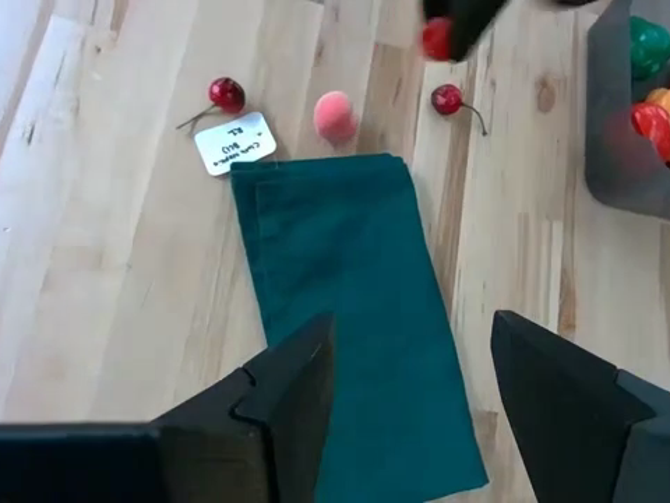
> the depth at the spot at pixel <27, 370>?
It's 0.285m away.
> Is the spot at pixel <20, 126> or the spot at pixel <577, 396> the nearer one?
The spot at pixel <577, 396>, it seems.
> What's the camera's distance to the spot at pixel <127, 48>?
0.333m.
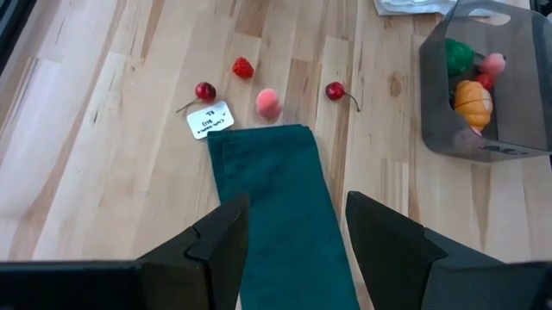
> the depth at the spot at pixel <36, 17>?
It's 0.333m away.
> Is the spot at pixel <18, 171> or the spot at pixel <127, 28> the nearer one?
The spot at pixel <18, 171>, it seems.
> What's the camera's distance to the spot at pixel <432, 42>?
0.389m.
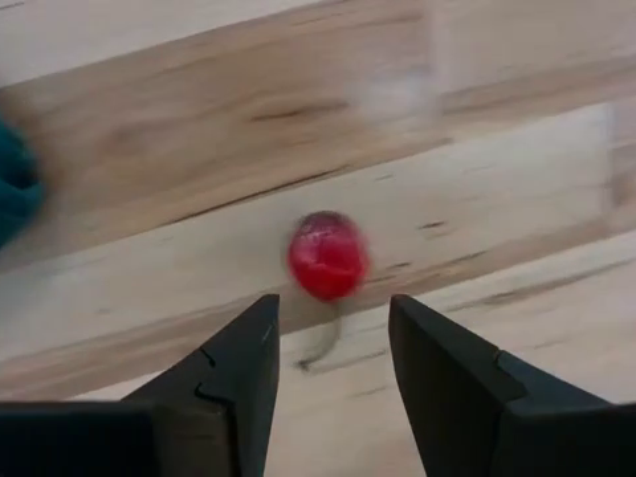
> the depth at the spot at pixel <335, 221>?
It's 0.117m away.
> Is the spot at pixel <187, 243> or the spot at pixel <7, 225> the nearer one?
The spot at pixel <7, 225>, it seems.
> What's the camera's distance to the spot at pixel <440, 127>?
0.124m.
